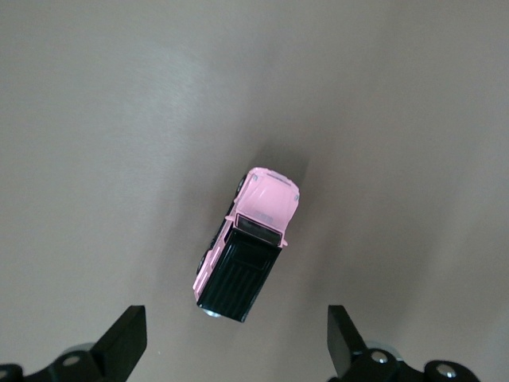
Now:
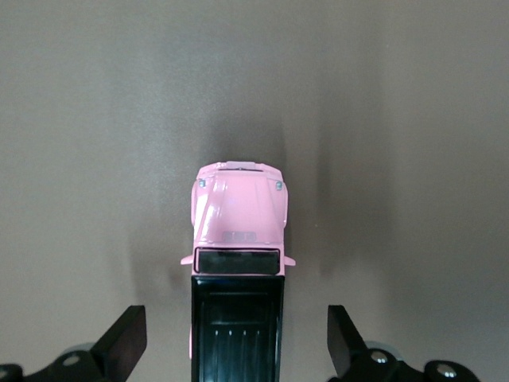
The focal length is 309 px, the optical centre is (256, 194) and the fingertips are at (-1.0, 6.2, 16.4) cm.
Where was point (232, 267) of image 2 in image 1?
[254, 232]
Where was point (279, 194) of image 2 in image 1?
[294, 203]
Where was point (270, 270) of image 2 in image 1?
[274, 242]
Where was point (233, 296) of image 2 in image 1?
[251, 247]
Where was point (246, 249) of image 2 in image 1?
[264, 226]
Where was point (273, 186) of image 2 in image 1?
[293, 197]
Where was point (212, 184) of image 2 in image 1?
[261, 181]
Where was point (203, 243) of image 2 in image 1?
[242, 212]
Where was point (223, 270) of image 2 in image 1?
[248, 231]
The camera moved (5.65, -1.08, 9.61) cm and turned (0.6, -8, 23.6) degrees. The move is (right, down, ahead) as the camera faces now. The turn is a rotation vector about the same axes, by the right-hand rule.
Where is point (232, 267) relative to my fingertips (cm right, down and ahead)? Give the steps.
Match in image 1: (254, 232)
Lens distortion: small
Without the rotation = (254, 232) rotated by (-0.6, 8, -23.6) degrees = (313, 224)
Parallax in x = 313 - 232 = 81 px
Pixels from centre = 313 - 256 = 57 px
Depth = (focal length · move right - pixels from centre · move ahead) / parallax = (309 · 5.65 - 57 · 9.61) / 81 = (1745.85 - 547.77) / 81 = 1198.08 / 81 = 14.8 cm
Right of the camera = (x - centre x) · depth / focal length = (232 - 256) · 14.8 / 309 = -1.1 cm
Down from the camera = (y - centre y) · depth / focal length = (267 - 194) · 14.8 / 309 = 3.5 cm
Offset = (right, down, depth) - fingertips = (-1.1, 3.5, 14.8) - (-1.0, 6.2, 16.4) = (-0.1, -2.7, -1.6) cm
Would the fingertips close on that exact spot? no
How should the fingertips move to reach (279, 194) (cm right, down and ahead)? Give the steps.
Match in image 1: (294, 203)
Lens distortion: small
Without the rotation = (294, 203) rotated by (-0.6, 8, -23.6) degrees = (339, 181)
Parallax in x = 339 - 279 = 60 px
Pixels from centre = 339 - 256 = 83 px
Depth = (focal length · move right - pixels from centre · move ahead) / parallax = (309 · 5.65 - 83 · 9.61) / 60 = (1745.85 - 797.63) / 60 = 948.22 / 60 = 15.8 cm
Right of the camera = (x - centre x) · depth / focal length = (279 - 256) · 15.8 / 309 = 1.2 cm
Down from the camera = (y - centre y) · depth / focal length = (194 - 194) · 15.8 / 309 = 0.0 cm
Offset = (right, down, depth) - fingertips = (1.2, 0.0, 15.8) - (-1.0, 6.2, 16.4) = (2.2, -6.2, -0.6) cm
Would the fingertips close on that exact spot? no
